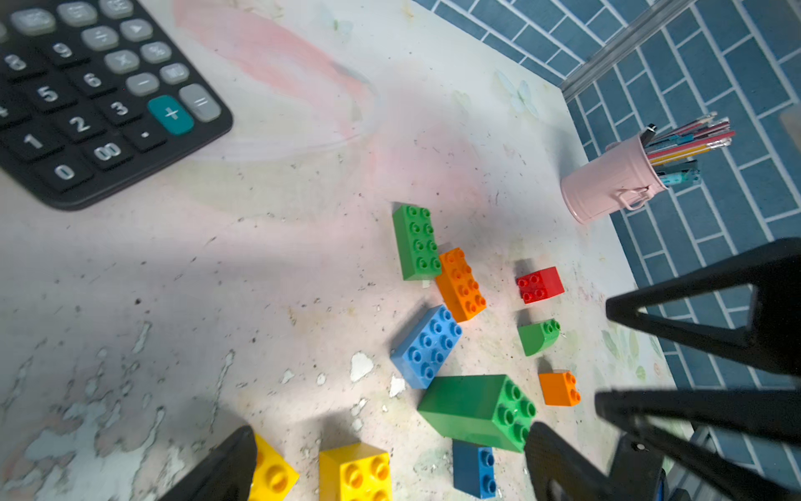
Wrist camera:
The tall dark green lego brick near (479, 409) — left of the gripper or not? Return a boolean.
false
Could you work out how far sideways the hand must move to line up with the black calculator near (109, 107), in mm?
162 mm to the left
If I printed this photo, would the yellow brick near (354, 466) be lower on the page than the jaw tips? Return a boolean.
true
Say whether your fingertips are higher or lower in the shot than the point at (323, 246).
lower
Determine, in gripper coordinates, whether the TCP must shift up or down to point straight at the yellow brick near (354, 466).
down
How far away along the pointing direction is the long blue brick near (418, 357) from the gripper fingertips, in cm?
~10.3 cm
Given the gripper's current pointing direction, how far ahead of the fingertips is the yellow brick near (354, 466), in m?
~0.031 m
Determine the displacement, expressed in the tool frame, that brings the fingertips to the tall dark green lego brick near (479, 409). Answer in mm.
57 mm to the right, then 68 mm down, then 60 mm forward
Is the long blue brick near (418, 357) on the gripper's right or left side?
right
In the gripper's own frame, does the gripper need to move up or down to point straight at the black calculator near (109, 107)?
up
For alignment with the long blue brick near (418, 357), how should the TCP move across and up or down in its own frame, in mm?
21 mm to the right, then 68 mm down
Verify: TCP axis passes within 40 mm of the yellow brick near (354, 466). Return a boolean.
false
